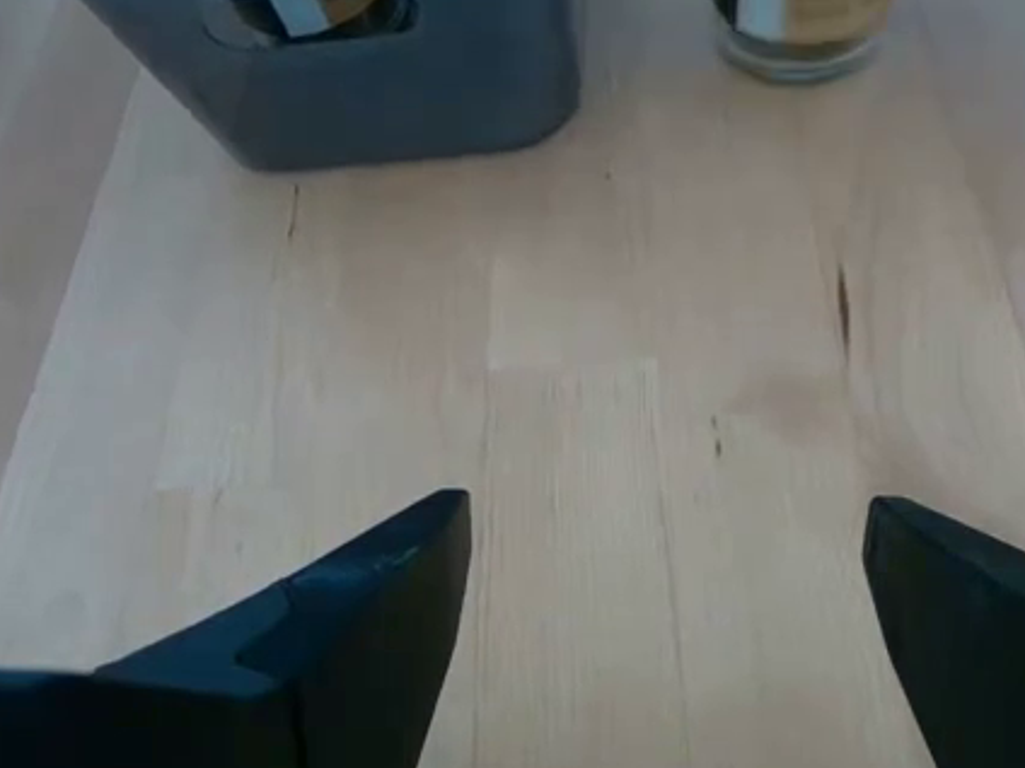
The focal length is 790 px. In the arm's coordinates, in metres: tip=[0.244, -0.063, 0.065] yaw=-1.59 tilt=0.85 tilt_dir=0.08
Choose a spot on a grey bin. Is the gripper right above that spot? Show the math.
Grey bin: at (458, 85)
Where the gripper would land: (668, 643)
Gap right in the image ≈ -0.051 m
Gap up in the image ≈ 0.146 m
Image right, in the arm's axes = (cos(yaw), sin(yaw)) = (cos(-1.59), sin(-1.59)) = (-0.019, -1.000)
Image up, in the arm's axes = (-sin(yaw), cos(yaw)) = (1.000, -0.019)
Move = gap right · image right + gap up · image up = -0.051 · (-0.019, -1.000) + 0.146 · (1.000, -0.019) = (0.147, 0.048) m
Goal = tip + move = (0.244, -0.063) + (0.147, 0.048) = (0.391, -0.015) m
Length of the move = √(0.147² + 0.048²) = 0.155 m
Lined up (within 0.02 m)? 0.155 ≥ 0.02, so no
